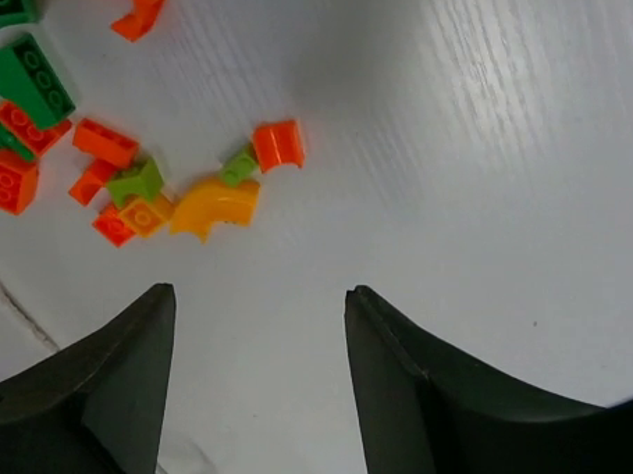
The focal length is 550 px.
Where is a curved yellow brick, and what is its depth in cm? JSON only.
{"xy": [210, 202], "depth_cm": 22.2}
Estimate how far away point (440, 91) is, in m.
0.19
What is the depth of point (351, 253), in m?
0.23
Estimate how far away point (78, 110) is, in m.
0.22
